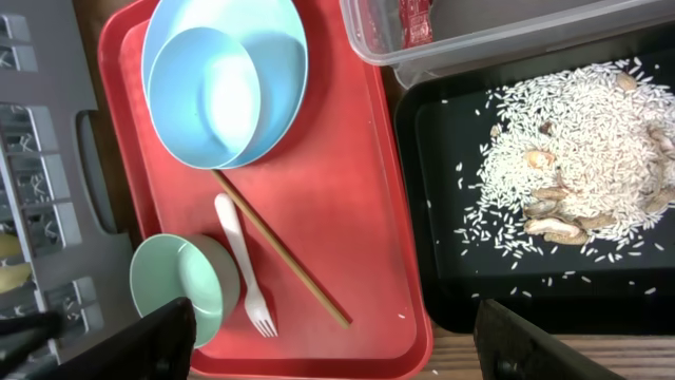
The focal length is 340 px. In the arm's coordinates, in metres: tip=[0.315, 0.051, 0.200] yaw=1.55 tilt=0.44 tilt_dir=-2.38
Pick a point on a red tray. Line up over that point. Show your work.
Red tray: at (368, 158)
Going straight down, the gripper lands at: (409, 208)
Offset right in the picture ≈ -0.040 m
Offset up in the picture ≈ 0.036 m
Picture right, in the arm's axes = (cos(yaw), sin(yaw)) = (cos(1.55), sin(1.55)) = (0.021, 1.000)
Picture up, in the arm's axes = (-sin(yaw), cos(yaw)) = (-1.000, 0.021)
Move = offset right * picture right + offset up * picture up = -0.040 * (0.021, 1.000) + 0.036 * (-1.000, 0.021) = (-0.037, -0.039) m
New position = tip + move = (0.315, 0.051) + (-0.037, -0.039) = (0.278, 0.012) m
Length of the move = sqrt((-0.037)^2 + (-0.039)^2) = 0.054 m
Lined up to begin with (within 0.02 m)? 0.054 >= 0.02, so no
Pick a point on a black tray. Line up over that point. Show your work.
Black tray: at (423, 211)
Going straight down, the gripper lands at: (409, 208)
Offset right in the picture ≈ 0.009 m
Offset up in the picture ≈ -0.006 m
Picture right, in the arm's axes = (cos(yaw), sin(yaw)) = (cos(1.55), sin(1.55)) = (0.021, 1.000)
Picture up, in the arm's axes = (-sin(yaw), cos(yaw)) = (-1.000, 0.021)
Move = offset right * picture right + offset up * picture up = 0.009 * (0.021, 1.000) + (-0.006) * (-1.000, 0.021) = (0.006, 0.009) m
New position = tip + move = (0.315, 0.051) + (0.006, 0.009) = (0.321, 0.060) m
Length of the move = sqrt(0.006^2 + 0.009^2) = 0.011 m
Lined up to begin with (within 0.02 m)? 0.011 < 0.02, so yes
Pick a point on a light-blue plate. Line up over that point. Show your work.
Light-blue plate: at (276, 42)
Going straight down, the gripper lands at: (409, 208)
Offset right in the picture ≈ -0.124 m
Offset up in the picture ≈ 0.139 m
Picture right, in the arm's axes = (cos(yaw), sin(yaw)) = (cos(1.55), sin(1.55)) = (0.021, 1.000)
Picture up, in the arm's axes = (-sin(yaw), cos(yaw)) = (-1.000, 0.021)
Move = offset right * picture right + offset up * picture up = -0.124 * (0.021, 1.000) + 0.139 * (-1.000, 0.021) = (-0.142, -0.121) m
New position = tip + move = (0.315, 0.051) + (-0.142, -0.121) = (0.173, -0.070) m
Length of the move = sqrt((-0.142)^2 + (-0.121)^2) = 0.187 m
Lined up to begin with (within 0.02 m)? 0.187 >= 0.02, so no
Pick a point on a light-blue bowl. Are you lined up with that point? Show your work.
Light-blue bowl: at (206, 86)
Going straight down, the gripper lands at: (409, 208)
Offset right in the picture ≈ -0.206 m
Offset up in the picture ≈ 0.107 m
Picture right, in the arm's axes = (cos(yaw), sin(yaw)) = (cos(1.55), sin(1.55)) = (0.021, 1.000)
Picture up, in the arm's axes = (-sin(yaw), cos(yaw)) = (-1.000, 0.021)
Move = offset right * picture right + offset up * picture up = -0.206 * (0.021, 1.000) + 0.107 * (-1.000, 0.021) = (-0.111, -0.204) m
New position = tip + move = (0.315, 0.051) + (-0.111, -0.204) = (0.204, -0.153) m
Length of the move = sqrt((-0.111)^2 + (-0.204)^2) = 0.232 m
Lined up (within 0.02 m)? 0.232 >= 0.02, so no
